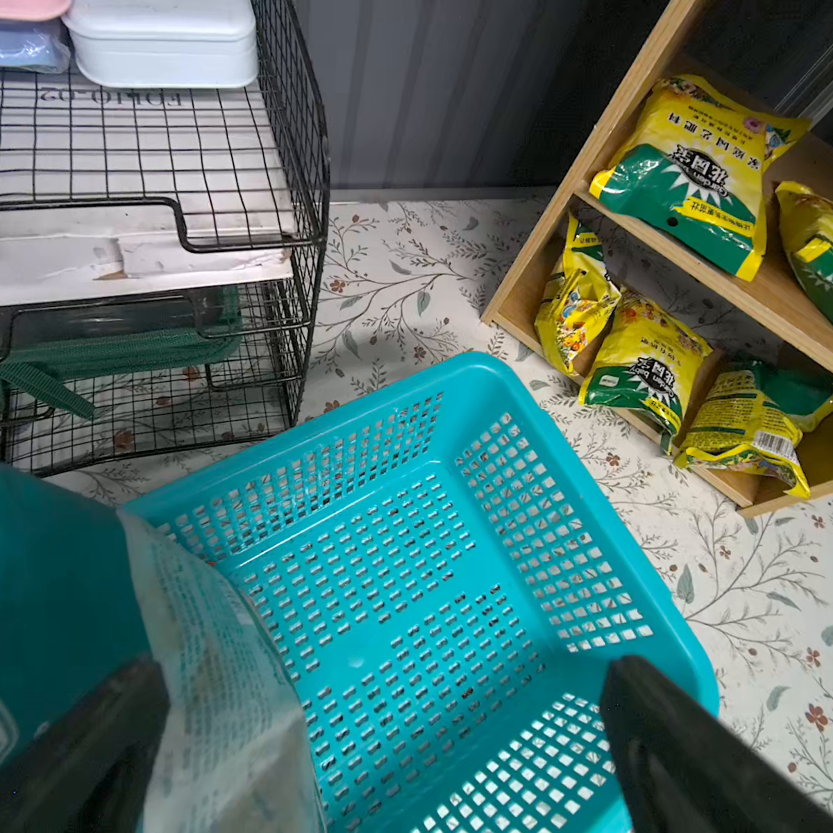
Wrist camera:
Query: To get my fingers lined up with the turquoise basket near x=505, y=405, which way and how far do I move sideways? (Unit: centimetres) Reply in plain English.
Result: The lateral shift required before the jaws line up with the turquoise basket near x=505, y=405 is 9 centimetres right.
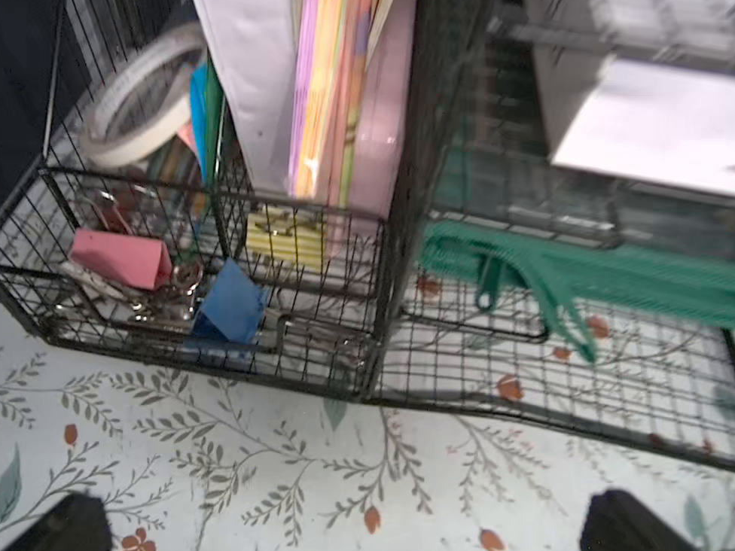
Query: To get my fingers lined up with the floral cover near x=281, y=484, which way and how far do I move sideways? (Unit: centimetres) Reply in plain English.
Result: The lateral shift required before the jaws line up with the floral cover near x=281, y=484 is 3 centimetres left.
